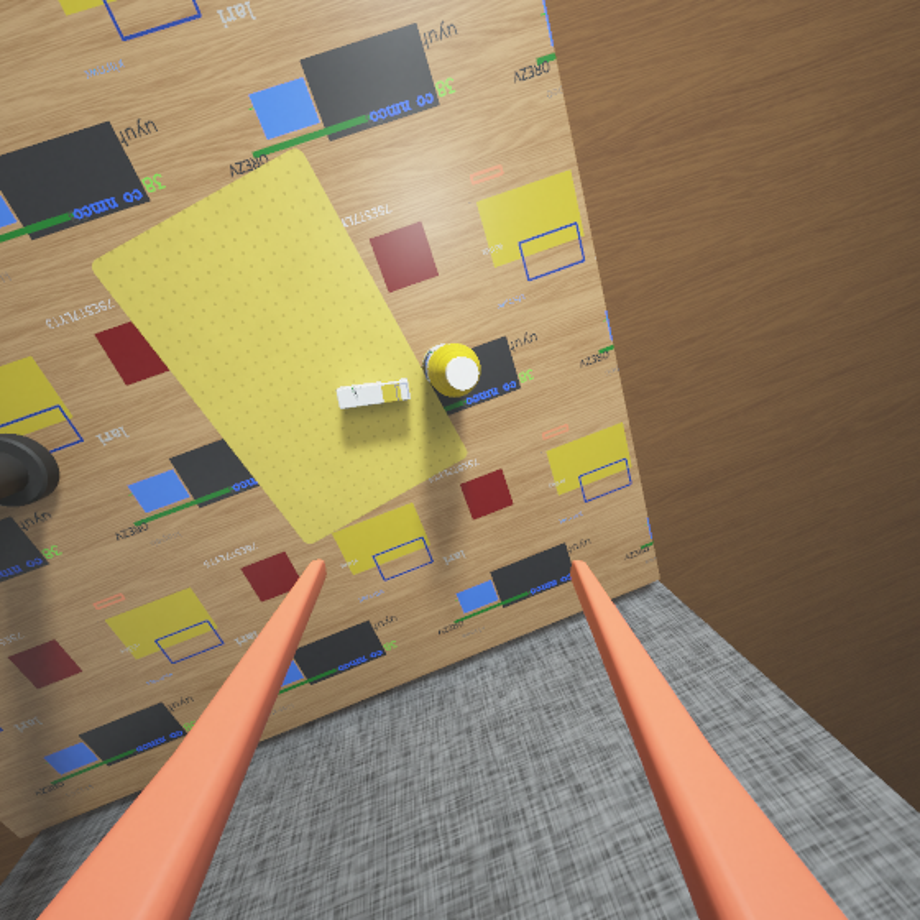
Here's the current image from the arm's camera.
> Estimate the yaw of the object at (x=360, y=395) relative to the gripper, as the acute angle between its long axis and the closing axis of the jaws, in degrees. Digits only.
8
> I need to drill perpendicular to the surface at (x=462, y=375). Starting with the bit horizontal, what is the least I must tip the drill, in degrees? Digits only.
90
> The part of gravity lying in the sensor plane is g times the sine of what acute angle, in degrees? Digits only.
18
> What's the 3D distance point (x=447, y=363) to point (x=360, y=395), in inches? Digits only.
6
